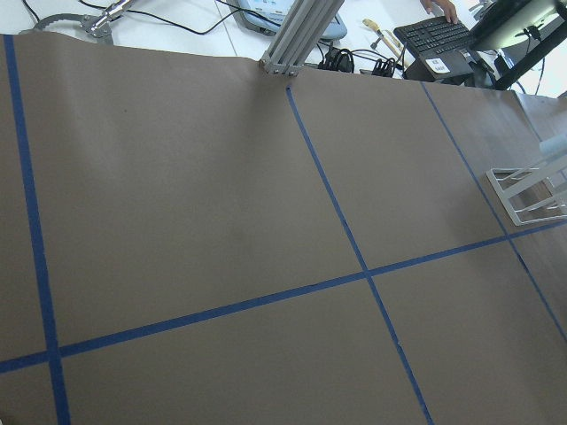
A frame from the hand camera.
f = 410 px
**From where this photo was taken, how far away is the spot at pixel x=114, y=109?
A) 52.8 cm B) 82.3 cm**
A) 52.8 cm

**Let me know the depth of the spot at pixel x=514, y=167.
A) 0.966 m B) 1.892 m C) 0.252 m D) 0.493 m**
A) 0.966 m

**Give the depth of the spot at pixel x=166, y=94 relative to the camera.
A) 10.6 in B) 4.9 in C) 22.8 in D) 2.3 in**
C) 22.8 in

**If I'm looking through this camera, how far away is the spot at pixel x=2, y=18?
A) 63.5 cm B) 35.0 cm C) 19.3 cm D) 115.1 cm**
A) 63.5 cm

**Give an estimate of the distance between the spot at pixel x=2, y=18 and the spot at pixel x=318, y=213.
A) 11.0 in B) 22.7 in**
B) 22.7 in

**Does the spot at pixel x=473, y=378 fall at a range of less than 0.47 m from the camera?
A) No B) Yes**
A) No

